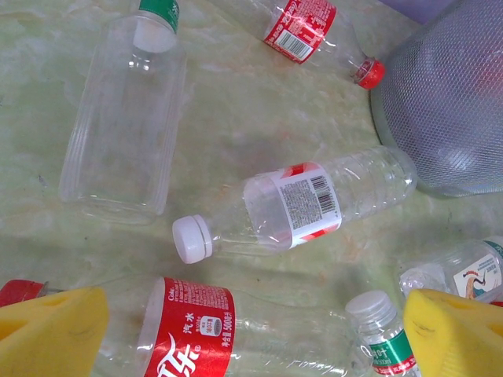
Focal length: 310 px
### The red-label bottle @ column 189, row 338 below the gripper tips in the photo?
yes

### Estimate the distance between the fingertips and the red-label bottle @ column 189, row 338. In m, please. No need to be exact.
about 0.10 meters

